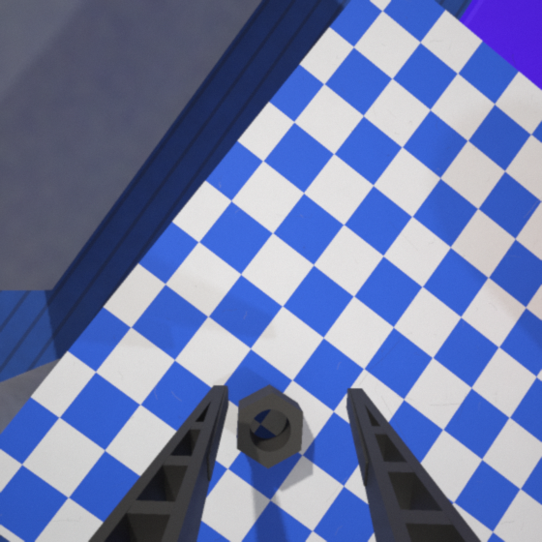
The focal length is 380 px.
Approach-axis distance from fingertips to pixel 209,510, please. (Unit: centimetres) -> approximately 0.7 centimetres
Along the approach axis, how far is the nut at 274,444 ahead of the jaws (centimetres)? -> approximately 1.3 centimetres
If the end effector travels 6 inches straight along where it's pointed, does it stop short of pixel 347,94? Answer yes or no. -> no
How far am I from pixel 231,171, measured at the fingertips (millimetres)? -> approximately 97 millimetres
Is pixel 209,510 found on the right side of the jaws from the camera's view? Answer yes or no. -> no
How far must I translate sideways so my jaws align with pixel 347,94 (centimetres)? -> right: 2.6 centimetres
